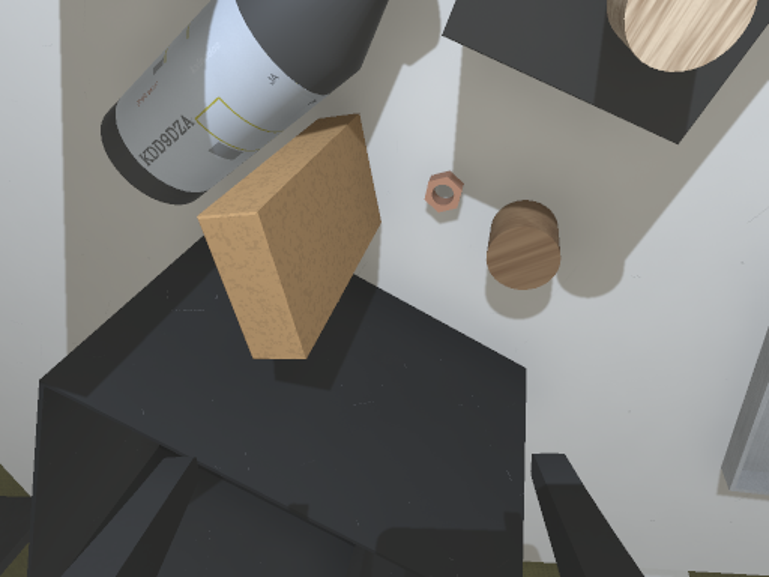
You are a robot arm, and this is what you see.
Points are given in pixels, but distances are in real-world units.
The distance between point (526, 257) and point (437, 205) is 5.9 centimeters.
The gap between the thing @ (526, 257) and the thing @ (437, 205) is 2.2 centimeters.
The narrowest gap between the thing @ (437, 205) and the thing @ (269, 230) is 3.1 centimeters.
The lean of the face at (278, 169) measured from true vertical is 0 degrees.
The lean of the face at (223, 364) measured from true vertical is 0 degrees.
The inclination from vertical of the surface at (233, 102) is 72 degrees.
